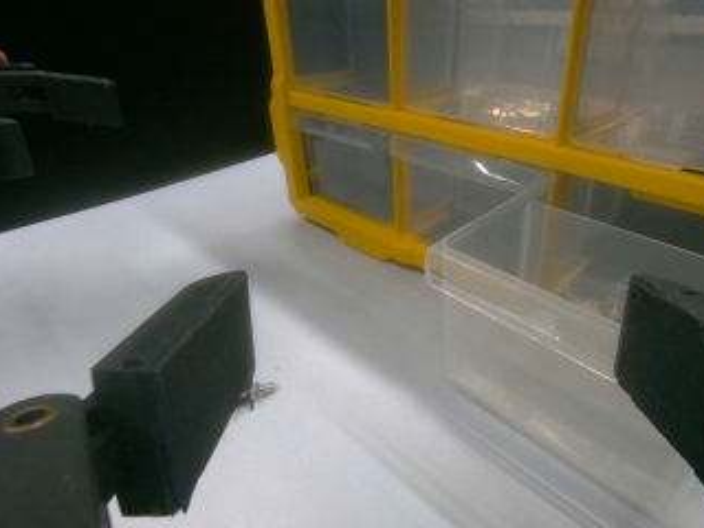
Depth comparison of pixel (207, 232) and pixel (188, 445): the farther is pixel (207, 232).
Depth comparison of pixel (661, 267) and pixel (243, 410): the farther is pixel (243, 410).
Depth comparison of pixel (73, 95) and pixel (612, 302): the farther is pixel (73, 95).
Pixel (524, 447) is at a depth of 22.8 centimetres.
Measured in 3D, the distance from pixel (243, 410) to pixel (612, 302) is 20.2 centimetres.
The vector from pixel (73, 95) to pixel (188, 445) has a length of 27.0 centimetres.
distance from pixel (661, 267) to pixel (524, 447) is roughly 10.6 centimetres
